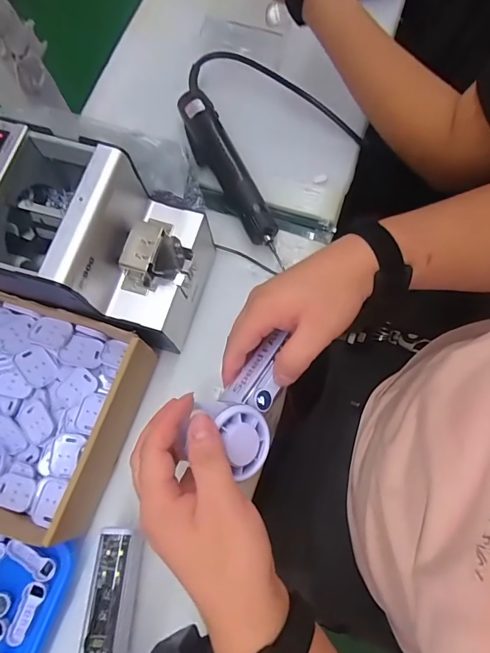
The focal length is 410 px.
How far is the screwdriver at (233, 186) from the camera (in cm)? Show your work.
Edges: (185, 92), (282, 269)
Actual size across the view ≈ 22.8 cm
Size in the image = √((282 − 185)² + (269 − 92)²) = 202 px
Depth = focal length × actual size / size in the image = 410 × 22.8 / 202 = 46.3 cm
